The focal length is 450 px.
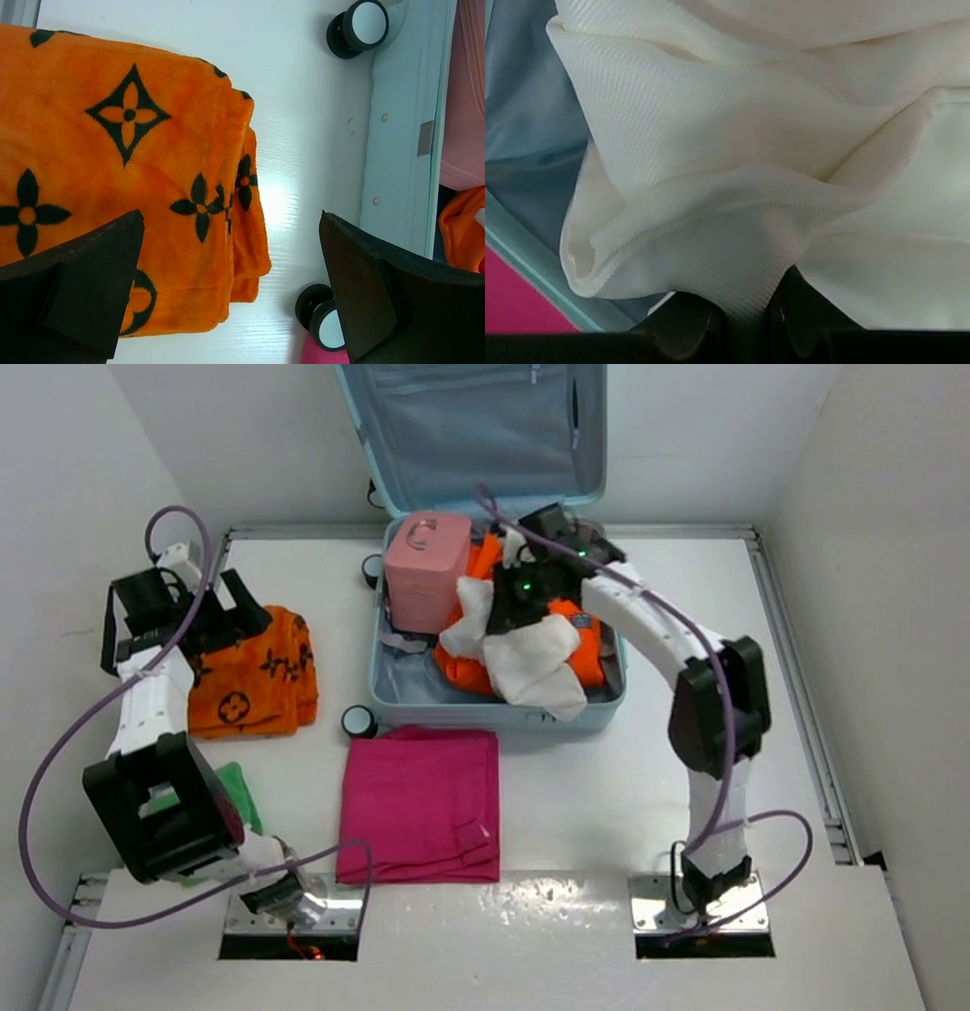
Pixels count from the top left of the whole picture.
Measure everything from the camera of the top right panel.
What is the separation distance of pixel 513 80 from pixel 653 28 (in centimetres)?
18.9

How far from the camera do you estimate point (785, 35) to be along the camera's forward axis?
16.2 centimetres

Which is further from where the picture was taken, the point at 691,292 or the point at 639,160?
the point at 639,160

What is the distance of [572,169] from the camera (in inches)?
12.54

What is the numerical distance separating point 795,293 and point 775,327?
0.013 metres

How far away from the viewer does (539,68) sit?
28.1cm

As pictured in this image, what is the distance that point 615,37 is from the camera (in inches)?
4.71

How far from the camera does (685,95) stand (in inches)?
4.69

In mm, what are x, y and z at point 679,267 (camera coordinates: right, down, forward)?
(-10, 19, 98)

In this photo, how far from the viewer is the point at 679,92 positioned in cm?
11.9

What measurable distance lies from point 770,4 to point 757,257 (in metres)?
0.102

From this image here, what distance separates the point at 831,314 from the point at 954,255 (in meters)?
0.139

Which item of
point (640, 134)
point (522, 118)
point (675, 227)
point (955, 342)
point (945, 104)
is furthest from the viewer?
point (522, 118)

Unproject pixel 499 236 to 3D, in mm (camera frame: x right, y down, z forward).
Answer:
(-130, 31, 262)

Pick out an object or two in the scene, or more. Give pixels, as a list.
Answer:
- white cloth (771, 136)

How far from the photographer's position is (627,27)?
0.121 meters

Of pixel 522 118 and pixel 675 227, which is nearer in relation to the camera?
pixel 675 227

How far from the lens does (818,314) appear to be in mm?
83
